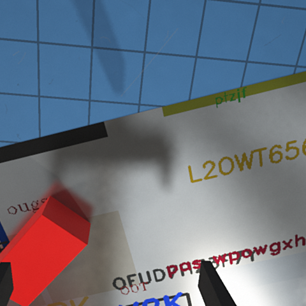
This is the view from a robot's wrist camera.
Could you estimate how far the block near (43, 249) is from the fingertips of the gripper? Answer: 0.058 metres.
